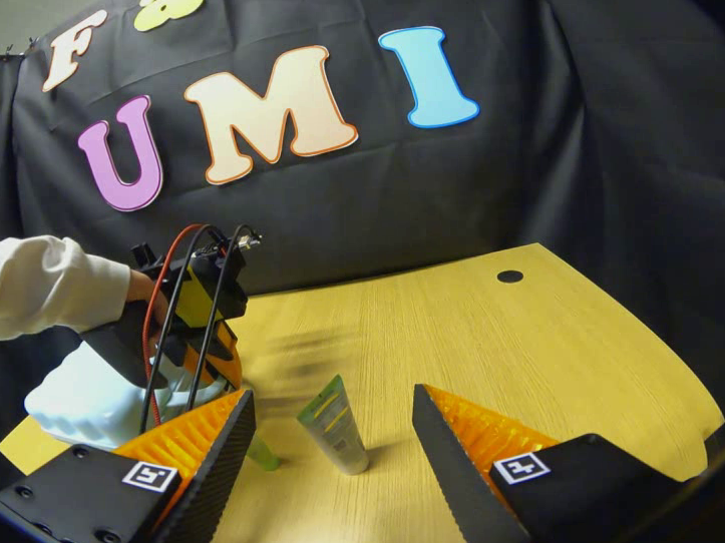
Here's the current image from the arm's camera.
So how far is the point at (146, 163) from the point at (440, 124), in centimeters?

about 69.4 cm

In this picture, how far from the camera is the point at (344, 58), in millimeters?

about 554 mm

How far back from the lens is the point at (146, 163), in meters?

about 0.596 m

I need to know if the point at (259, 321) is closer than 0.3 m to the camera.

nope

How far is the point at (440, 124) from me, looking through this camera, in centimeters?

about 62.0 cm

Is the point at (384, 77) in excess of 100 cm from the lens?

nope

